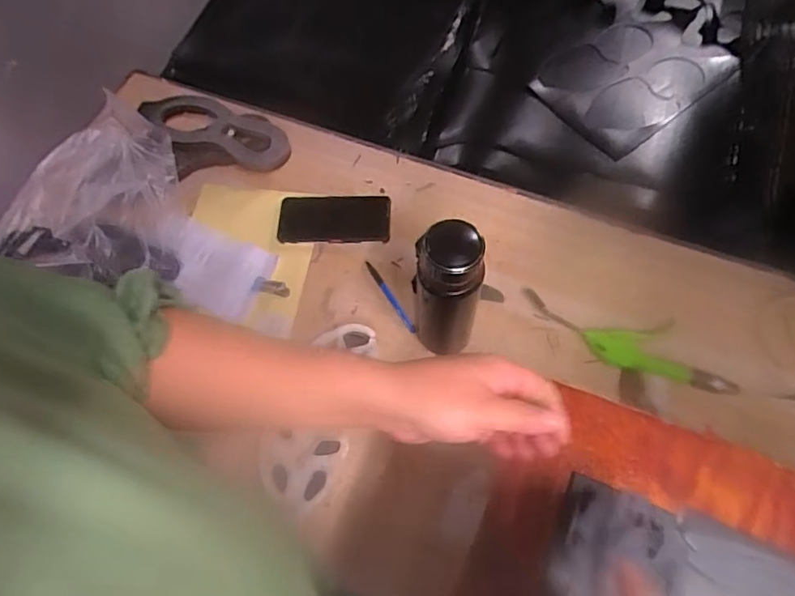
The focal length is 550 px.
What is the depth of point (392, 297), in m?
0.759
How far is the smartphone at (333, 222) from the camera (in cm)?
82.5
